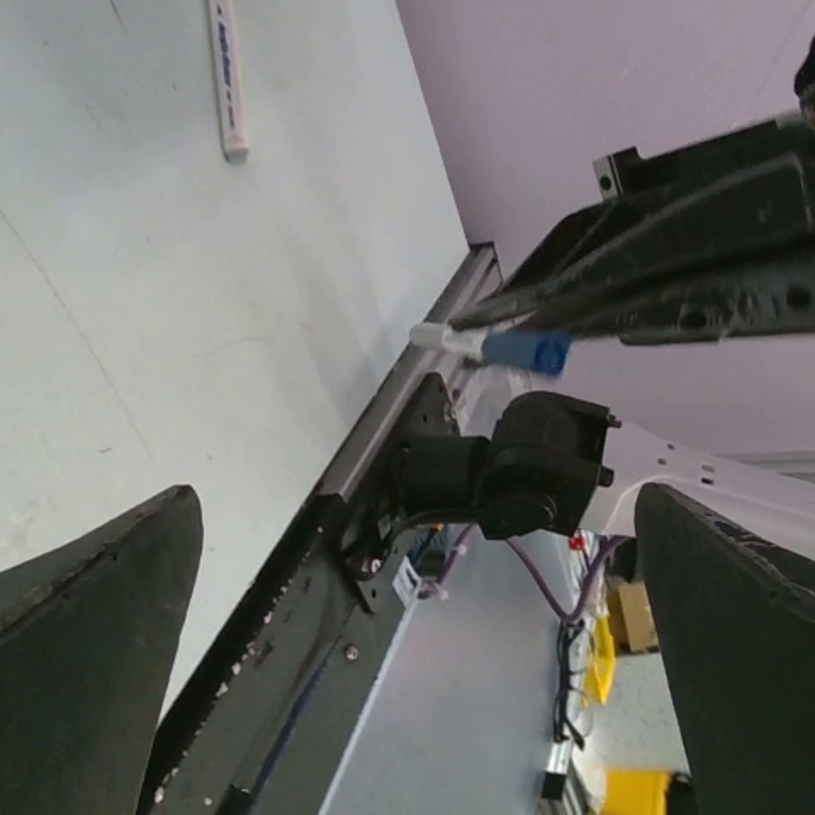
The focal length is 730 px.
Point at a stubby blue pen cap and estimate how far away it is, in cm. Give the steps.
Position in the image: (522, 348)
Edges: (482, 350), (567, 354)
Size in pixels = √((567 − 482)² + (354 − 350)²) = 85 px
True size ≈ 2.8 cm
Distance = focal length × true size / size in pixels = 730 × 2.8 / 85 = 24.0 cm
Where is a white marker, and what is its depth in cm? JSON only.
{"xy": [226, 58], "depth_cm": 38.5}
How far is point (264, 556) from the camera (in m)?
0.402
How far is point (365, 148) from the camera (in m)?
0.532
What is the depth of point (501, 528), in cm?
47.5
